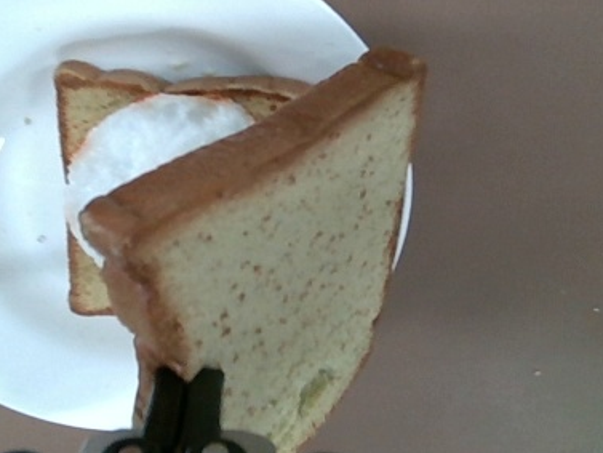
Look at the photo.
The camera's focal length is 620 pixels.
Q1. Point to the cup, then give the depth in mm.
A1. I can't see the cup here.

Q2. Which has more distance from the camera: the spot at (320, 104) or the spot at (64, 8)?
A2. the spot at (64, 8)

